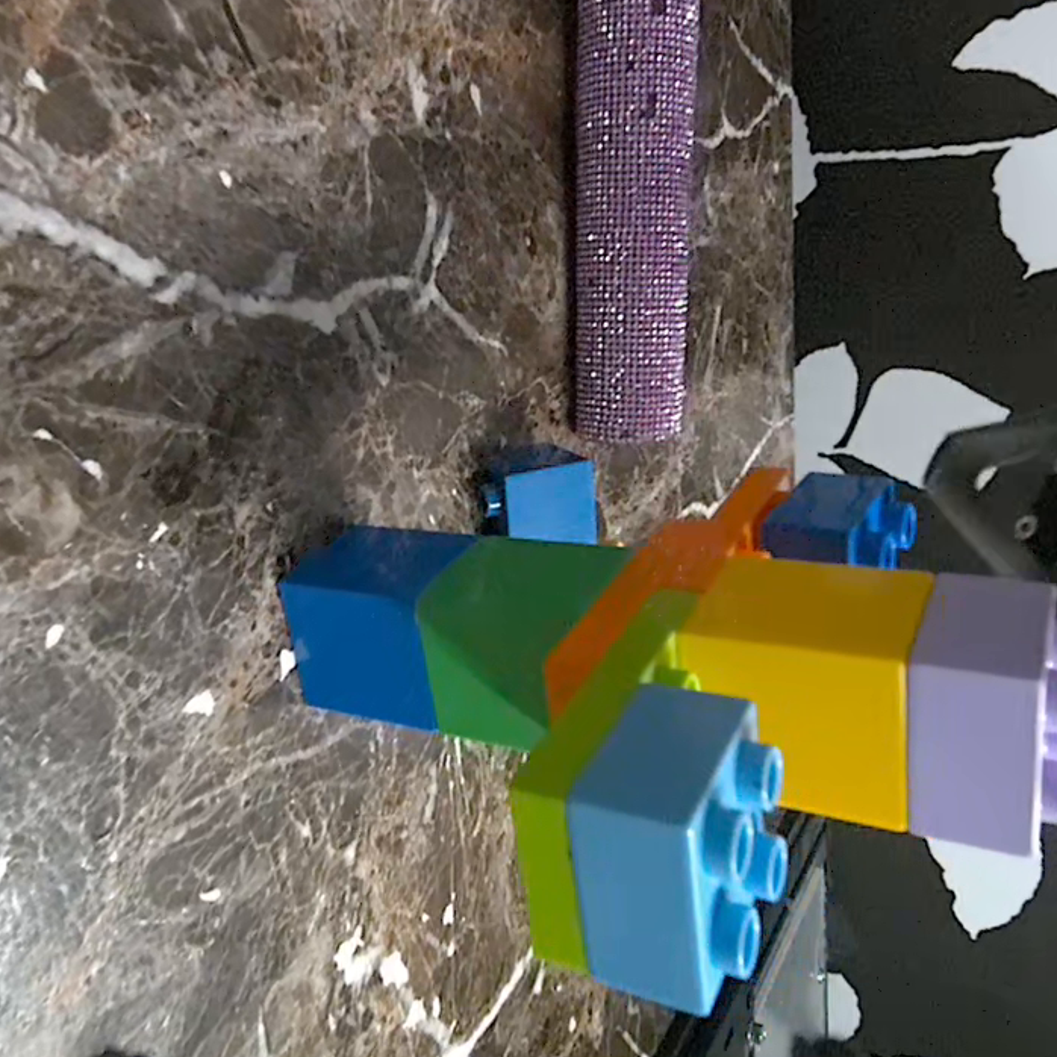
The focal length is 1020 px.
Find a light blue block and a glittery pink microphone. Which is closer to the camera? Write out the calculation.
Light blue block: at (680, 695), depth ≈ 16.8 cm
Glittery pink microphone: at (635, 97), depth ≈ 32.7 cm
Comparison: 16.8 < 32.7
Answer: light blue block
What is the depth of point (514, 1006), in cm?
34.7
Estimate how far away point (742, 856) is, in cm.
14.7
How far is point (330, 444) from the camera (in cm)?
25.1
